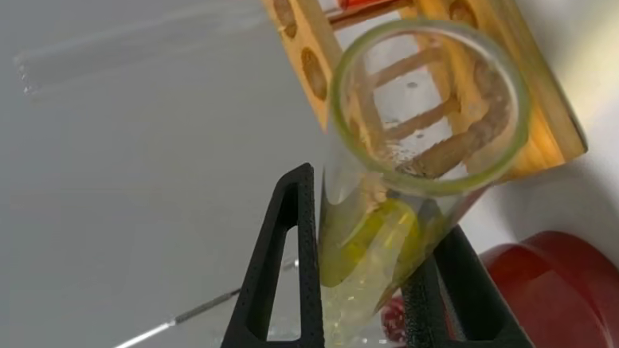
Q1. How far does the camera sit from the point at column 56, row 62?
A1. 184 mm

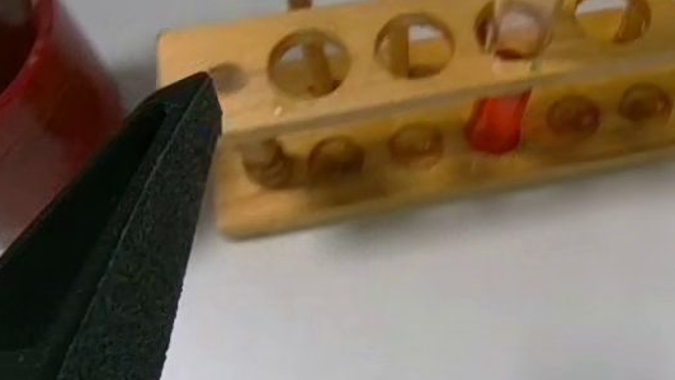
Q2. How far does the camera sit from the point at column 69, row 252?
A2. 90 mm

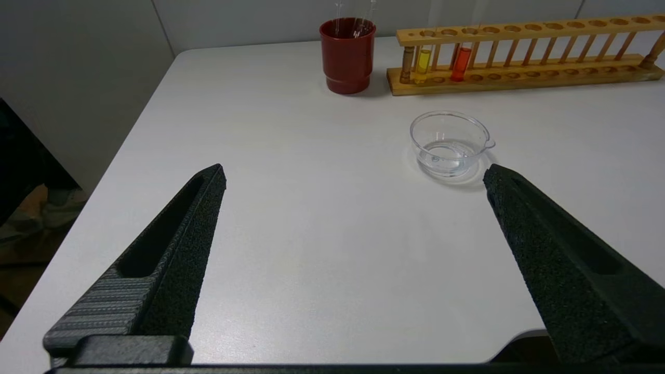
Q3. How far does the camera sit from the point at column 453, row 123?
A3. 441 mm

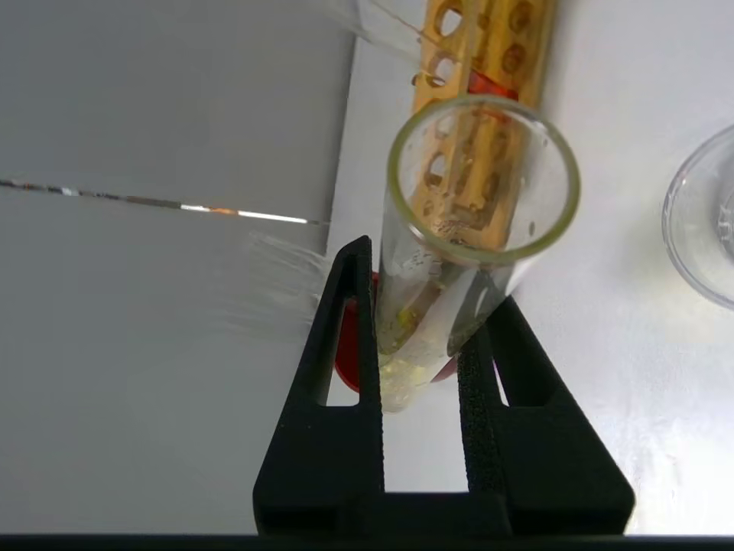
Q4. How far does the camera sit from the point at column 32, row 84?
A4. 336 mm

